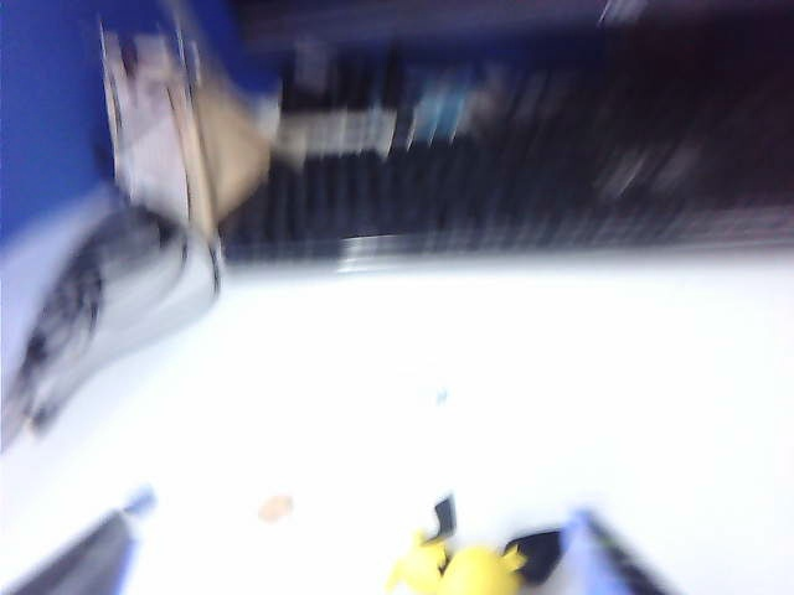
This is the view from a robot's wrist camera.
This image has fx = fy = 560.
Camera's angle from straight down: 49 degrees
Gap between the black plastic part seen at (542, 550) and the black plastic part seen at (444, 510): 2.5 cm
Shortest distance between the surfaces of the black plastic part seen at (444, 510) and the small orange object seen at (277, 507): 7.6 cm
